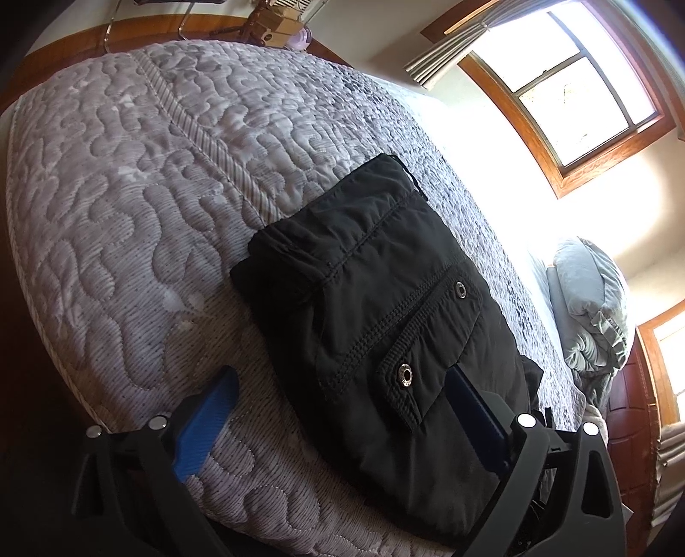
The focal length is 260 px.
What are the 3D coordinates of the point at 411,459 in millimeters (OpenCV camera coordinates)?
(36, 88, 113)

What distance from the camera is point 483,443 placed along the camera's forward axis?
0.070 m

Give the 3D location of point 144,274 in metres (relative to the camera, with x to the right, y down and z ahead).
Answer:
(-0.093, -0.008, 0.098)

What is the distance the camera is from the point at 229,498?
0.084 meters

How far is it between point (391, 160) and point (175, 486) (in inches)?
8.50

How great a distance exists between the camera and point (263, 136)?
0.565ft

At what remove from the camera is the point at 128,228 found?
0.320 ft

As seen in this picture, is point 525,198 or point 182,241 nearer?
point 182,241

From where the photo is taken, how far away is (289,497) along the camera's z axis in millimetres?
98

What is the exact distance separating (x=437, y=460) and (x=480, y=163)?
4.549 feet

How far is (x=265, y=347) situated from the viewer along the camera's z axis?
4.96 inches

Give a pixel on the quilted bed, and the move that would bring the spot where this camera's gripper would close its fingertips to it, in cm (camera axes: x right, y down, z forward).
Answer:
(128, 180), offset (-12.2, -9.8, -2.8)

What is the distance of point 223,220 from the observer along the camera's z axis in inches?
5.31

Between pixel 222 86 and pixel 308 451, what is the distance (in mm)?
288

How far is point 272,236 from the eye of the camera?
0.109 m

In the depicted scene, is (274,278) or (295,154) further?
(295,154)

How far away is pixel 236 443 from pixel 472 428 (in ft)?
0.325
